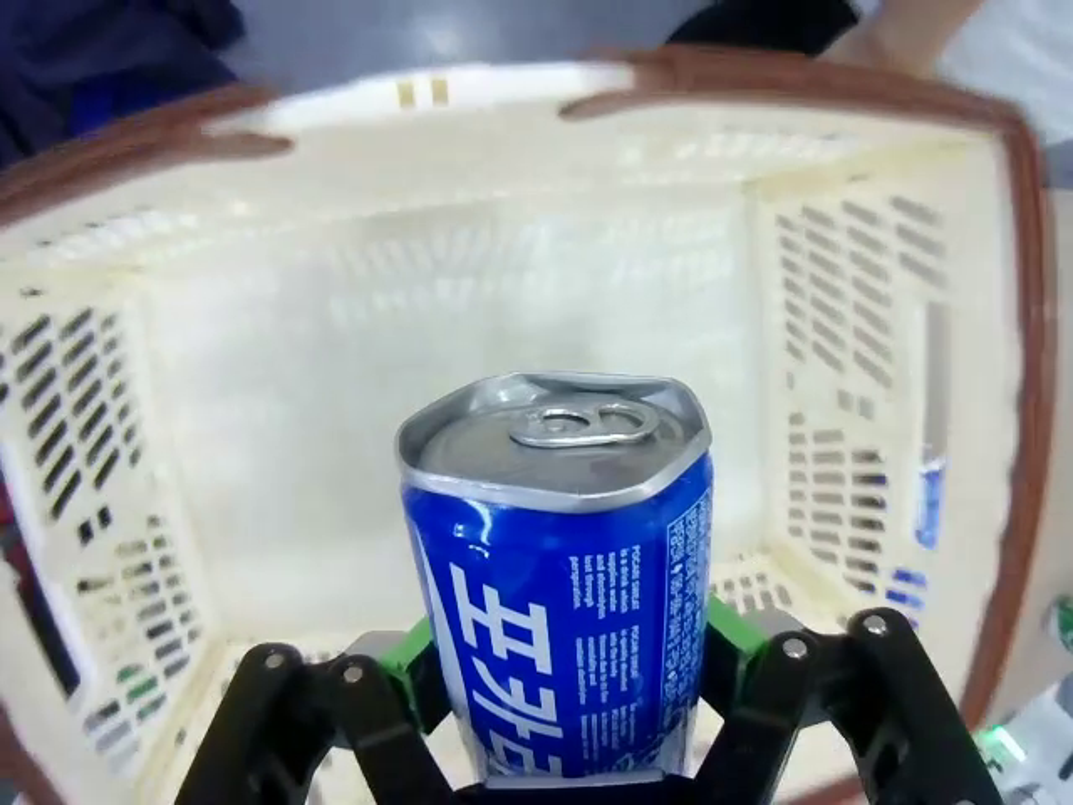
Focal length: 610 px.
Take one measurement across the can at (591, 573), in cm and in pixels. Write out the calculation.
True size ≈ 5.2 cm
Edges: (422, 581), (708, 568)
Apparent size = sqrt((708 - 422)^2 + (581 - 568)^2) = 286 px
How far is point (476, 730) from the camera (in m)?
0.111
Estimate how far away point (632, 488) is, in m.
0.090
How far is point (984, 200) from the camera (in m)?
0.157
